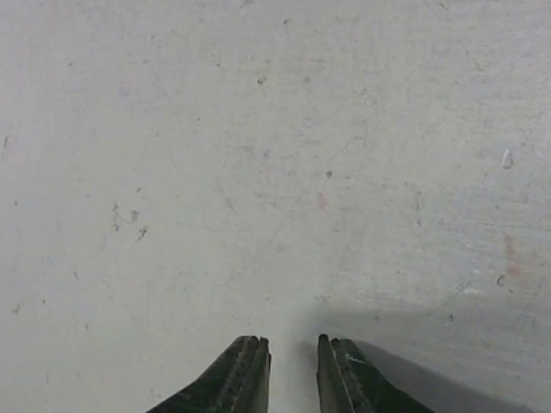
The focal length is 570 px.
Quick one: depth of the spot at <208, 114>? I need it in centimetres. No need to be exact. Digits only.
19
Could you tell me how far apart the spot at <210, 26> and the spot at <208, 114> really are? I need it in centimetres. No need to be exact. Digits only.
3
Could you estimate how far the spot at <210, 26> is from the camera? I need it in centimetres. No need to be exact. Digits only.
19
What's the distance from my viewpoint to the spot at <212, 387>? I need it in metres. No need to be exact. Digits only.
0.10
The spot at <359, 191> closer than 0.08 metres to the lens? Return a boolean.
false
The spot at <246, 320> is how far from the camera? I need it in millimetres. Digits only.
171
